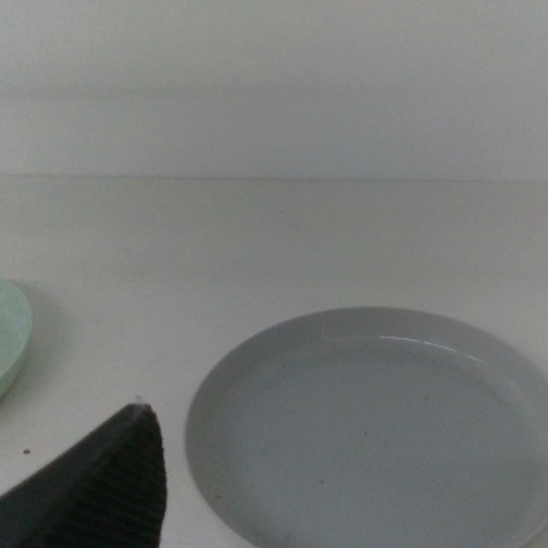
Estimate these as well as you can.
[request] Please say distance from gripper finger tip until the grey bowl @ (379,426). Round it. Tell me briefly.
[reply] roughly 10 inches
